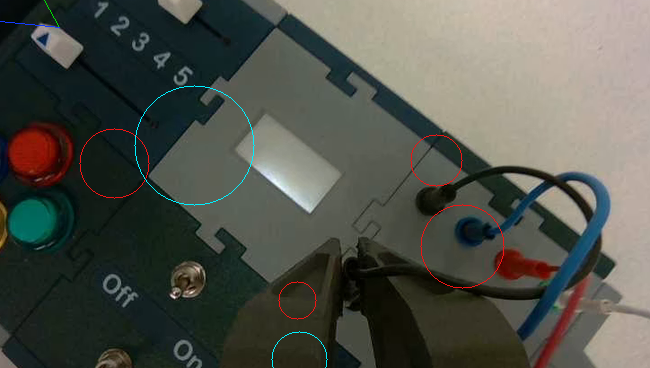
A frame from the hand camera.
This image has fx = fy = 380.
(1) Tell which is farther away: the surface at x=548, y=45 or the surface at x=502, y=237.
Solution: surface at x=548, y=45
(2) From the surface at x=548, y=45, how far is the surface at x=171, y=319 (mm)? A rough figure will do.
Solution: 300
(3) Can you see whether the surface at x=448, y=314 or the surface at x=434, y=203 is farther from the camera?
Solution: surface at x=434, y=203
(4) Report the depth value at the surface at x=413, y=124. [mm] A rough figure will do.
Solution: 184
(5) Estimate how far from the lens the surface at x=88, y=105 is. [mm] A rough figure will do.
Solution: 194
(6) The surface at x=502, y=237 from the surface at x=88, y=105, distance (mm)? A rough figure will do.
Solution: 213
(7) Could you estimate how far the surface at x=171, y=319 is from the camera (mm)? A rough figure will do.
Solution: 179
